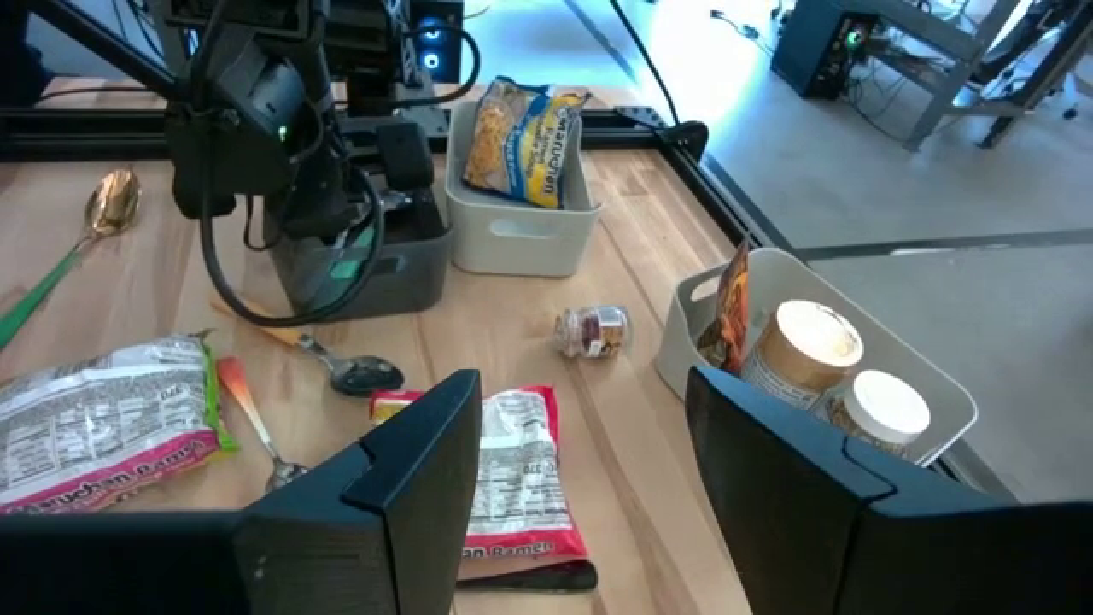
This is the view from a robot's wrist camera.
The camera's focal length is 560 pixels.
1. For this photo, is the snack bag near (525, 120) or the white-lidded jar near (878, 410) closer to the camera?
the white-lidded jar
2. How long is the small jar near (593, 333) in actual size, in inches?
2.4 in
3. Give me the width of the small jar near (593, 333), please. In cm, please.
4.0 cm
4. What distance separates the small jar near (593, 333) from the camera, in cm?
44.2 cm
